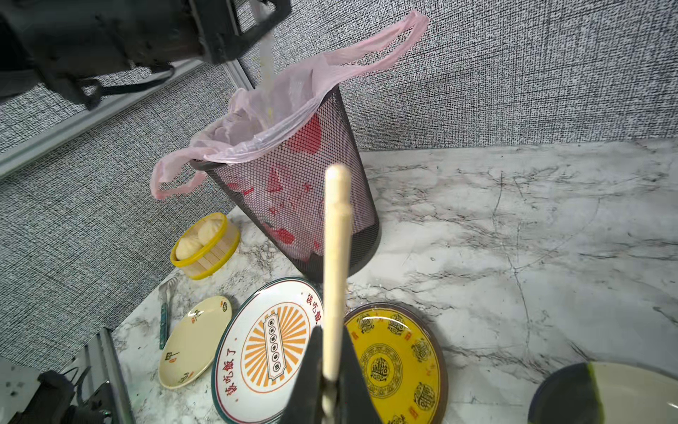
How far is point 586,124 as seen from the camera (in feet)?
1.27

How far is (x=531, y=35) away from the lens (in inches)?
14.29

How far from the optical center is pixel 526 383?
0.775 feet

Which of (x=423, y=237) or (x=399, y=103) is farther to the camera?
(x=399, y=103)

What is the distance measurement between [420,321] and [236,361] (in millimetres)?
293

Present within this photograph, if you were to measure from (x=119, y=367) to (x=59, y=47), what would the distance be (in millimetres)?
610

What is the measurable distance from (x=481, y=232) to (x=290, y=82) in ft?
1.23

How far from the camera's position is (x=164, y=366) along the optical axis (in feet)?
1.42

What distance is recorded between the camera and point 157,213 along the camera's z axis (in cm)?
71.1

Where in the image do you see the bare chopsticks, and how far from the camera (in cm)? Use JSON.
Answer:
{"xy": [336, 256], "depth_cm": 5.6}

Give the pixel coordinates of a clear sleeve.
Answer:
(266, 66)

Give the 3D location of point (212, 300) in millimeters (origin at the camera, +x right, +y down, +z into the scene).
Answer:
(-250, 187, 502)

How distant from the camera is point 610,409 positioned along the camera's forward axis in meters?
0.20

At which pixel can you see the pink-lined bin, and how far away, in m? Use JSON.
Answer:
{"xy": [341, 146], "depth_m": 0.313}

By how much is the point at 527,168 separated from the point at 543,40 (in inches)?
7.21

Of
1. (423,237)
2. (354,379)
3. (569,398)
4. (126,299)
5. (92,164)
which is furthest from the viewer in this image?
(126,299)

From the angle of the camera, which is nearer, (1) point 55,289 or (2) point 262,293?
(2) point 262,293

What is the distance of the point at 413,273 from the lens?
0.37 m

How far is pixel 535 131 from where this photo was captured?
1.429ft

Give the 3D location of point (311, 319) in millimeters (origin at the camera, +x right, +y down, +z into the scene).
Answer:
(-30, 169, 378)
